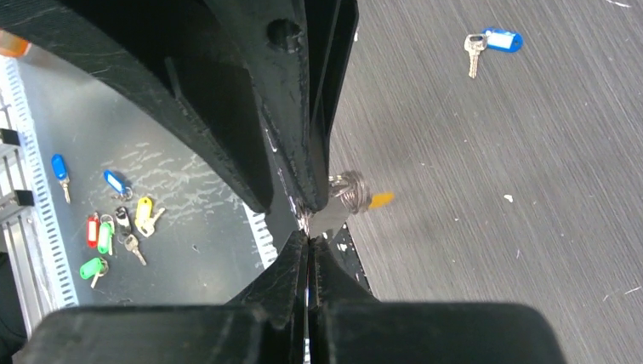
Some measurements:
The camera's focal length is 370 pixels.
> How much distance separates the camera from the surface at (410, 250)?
About 45.3 centimeters.
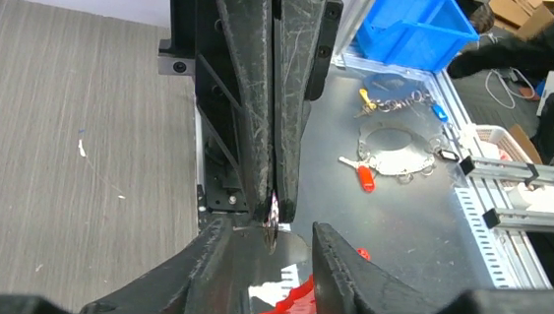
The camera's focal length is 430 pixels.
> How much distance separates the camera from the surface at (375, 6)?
About 94.1 centimeters.
